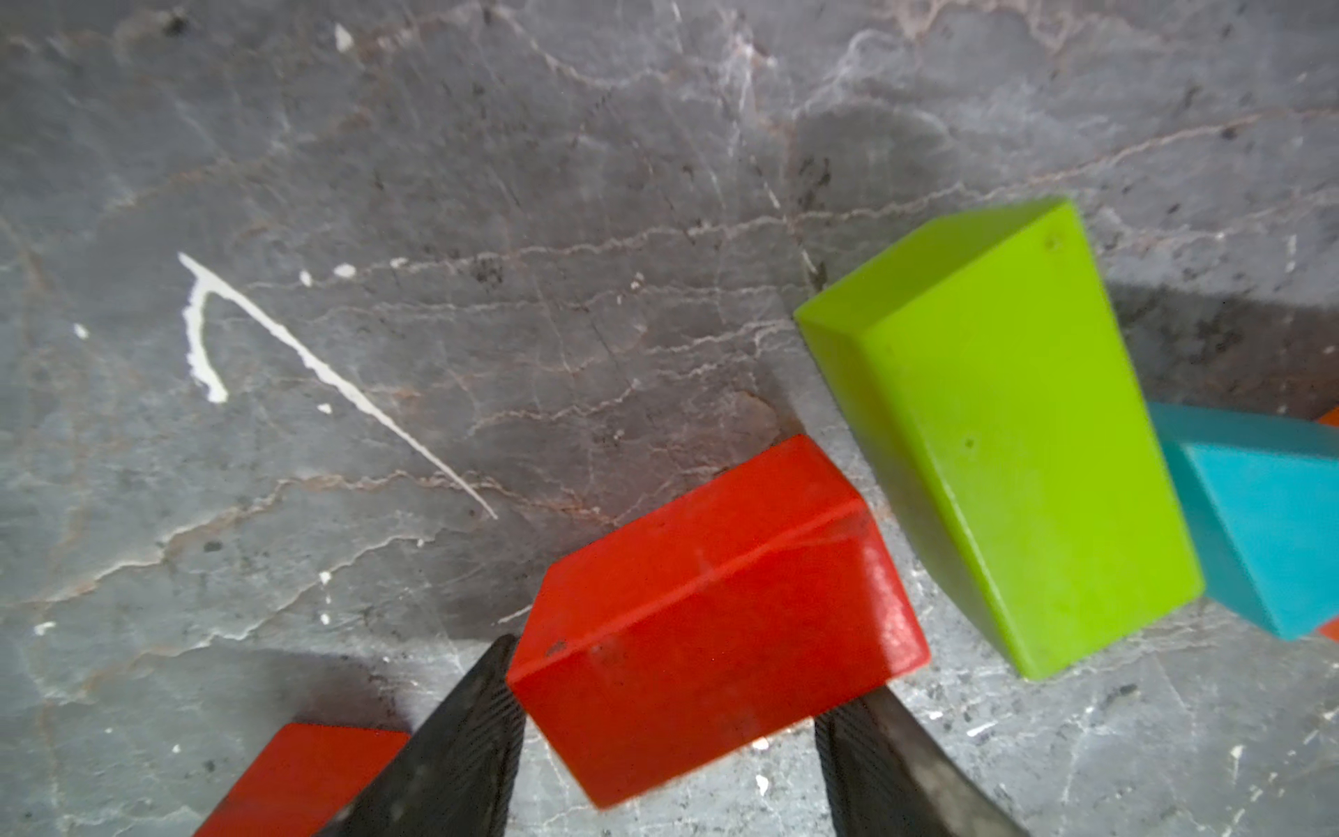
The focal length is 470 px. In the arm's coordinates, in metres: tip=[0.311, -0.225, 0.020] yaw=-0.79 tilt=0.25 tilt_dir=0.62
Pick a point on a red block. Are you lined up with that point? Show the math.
Red block: at (314, 765)
Spot straight below the gripper: (666, 638)
Gap right in the image ≈ -0.074 m
Gap up in the image ≈ -0.021 m
Image right, in the arm's axes = (cos(yaw), sin(yaw)) = (cos(-0.79), sin(-0.79)) = (0.704, -0.710)
Image up, in the arm's axes = (-sin(yaw), cos(yaw)) = (0.710, 0.704)
Move = gap right · image right + gap up · image up = -0.074 · (0.704, -0.710) + (-0.021) · (0.710, 0.704) = (-0.067, 0.038) m
Target = tip + move = (0.311, -0.225) + (-0.067, 0.038) = (0.244, -0.187) m
Length of the move = √((-0.067)² + 0.038²) = 0.077 m
Lined up (within 0.02 m)? 0.077 ≥ 0.02, so no
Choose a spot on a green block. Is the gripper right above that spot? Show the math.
Green block: at (964, 341)
Spot straight below the gripper: (666, 638)
Gap right in the image ≈ 0.036 m
Gap up in the image ≈ 0.065 m
Image right, in the arm's axes = (cos(yaw), sin(yaw)) = (cos(-0.79), sin(-0.79)) = (0.704, -0.710)
Image up, in the arm's axes = (-sin(yaw), cos(yaw)) = (0.710, 0.704)
Move = gap right · image right + gap up · image up = 0.036 · (0.704, -0.710) + 0.065 · (0.710, 0.704) = (0.071, 0.020) m
Target = tip + move = (0.311, -0.225) + (0.071, 0.020) = (0.382, -0.205) m
Length of the move = √(0.071² + 0.020²) = 0.074 m
Lined up (within 0.02 m)? 0.074 ≥ 0.02, so no
